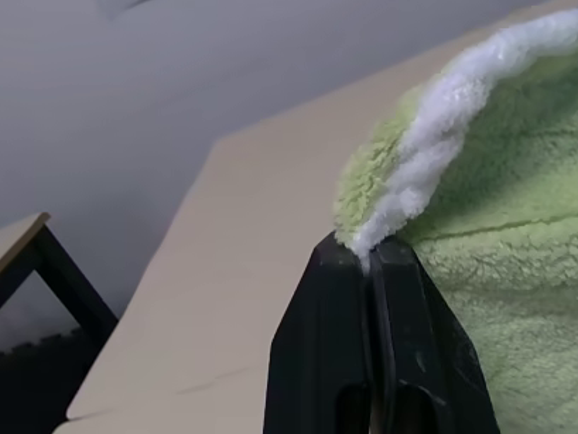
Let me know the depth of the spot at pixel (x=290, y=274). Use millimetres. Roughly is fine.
504 mm
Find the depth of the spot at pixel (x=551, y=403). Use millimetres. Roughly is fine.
127 mm
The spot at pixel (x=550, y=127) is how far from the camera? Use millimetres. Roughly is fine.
117 mm
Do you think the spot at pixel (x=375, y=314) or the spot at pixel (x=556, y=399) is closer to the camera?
the spot at pixel (x=375, y=314)
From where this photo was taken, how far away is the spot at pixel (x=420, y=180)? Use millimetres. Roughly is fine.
109 mm
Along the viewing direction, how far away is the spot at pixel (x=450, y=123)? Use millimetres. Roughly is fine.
103 mm
